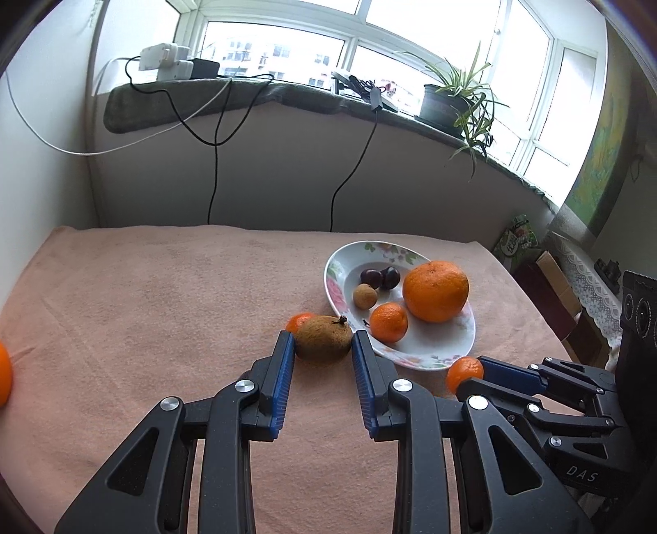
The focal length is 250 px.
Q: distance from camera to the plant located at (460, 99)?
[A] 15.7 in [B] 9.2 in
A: A
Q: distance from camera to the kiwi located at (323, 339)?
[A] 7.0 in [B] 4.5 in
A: B
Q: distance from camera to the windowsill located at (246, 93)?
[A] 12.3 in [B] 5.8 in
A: A
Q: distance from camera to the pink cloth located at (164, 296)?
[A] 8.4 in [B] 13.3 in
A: A
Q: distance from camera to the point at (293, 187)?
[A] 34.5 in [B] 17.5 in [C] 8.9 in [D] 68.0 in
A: B
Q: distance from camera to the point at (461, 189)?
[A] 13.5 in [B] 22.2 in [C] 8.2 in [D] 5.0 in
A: B
